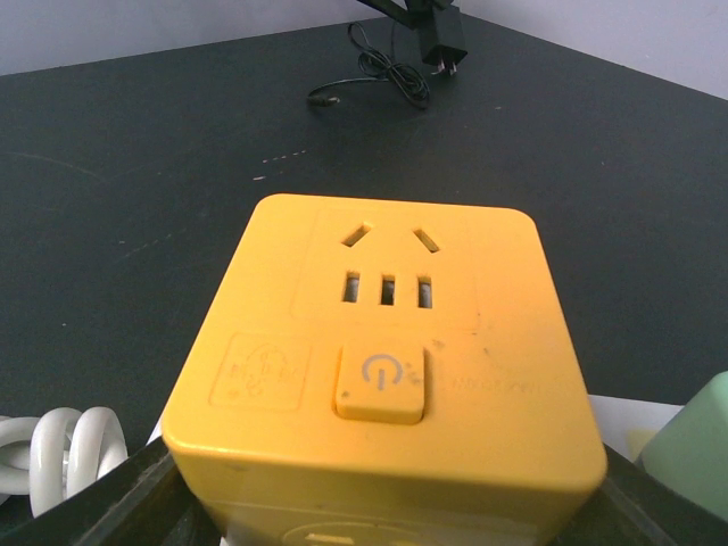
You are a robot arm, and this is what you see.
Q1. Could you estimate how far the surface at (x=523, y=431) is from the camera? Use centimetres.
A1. 5.9 cm or so.

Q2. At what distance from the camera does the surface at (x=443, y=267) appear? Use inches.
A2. About 3.1 in from the camera.

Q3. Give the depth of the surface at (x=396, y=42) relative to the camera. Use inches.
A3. 18.9 in, roughly.

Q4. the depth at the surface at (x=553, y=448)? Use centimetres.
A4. Depth: 5.7 cm.

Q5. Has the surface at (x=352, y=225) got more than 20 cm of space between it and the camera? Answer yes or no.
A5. No.

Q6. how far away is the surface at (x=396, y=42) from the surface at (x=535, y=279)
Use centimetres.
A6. It's about 47.5 cm.

